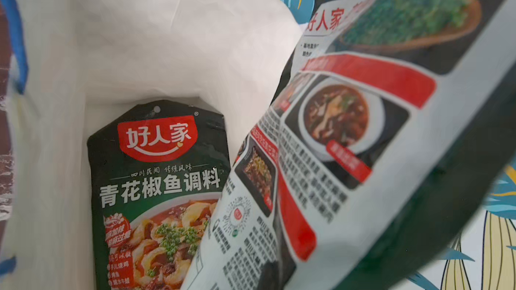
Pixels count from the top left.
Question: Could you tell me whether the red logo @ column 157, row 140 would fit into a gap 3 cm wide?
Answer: no

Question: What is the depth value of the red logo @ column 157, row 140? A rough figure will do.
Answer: Maybe 13 in.

